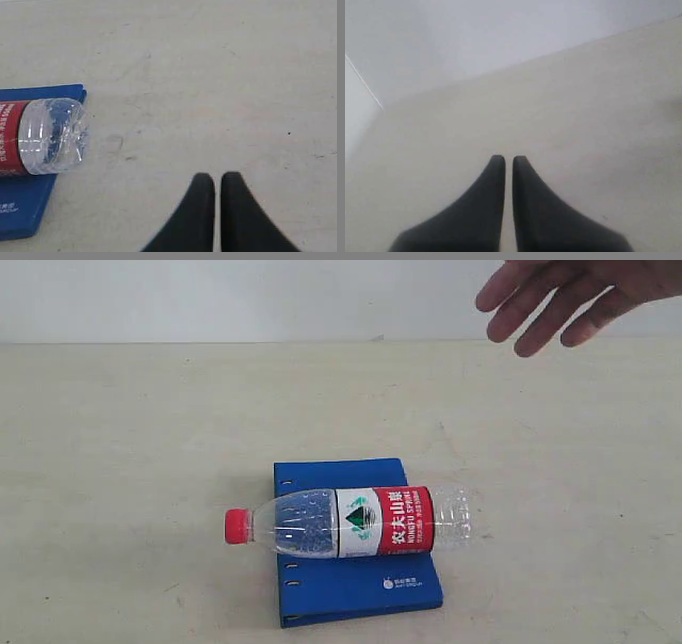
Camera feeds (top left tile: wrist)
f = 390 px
Question: What planar nudge makes the fingers point straight at the binder at (4,210)?
Answer: Left by 172 mm / down by 126 mm

Question: would 350 mm of forward travel leave the gripper short of the binder at (4,210)
True or false?
Answer: False

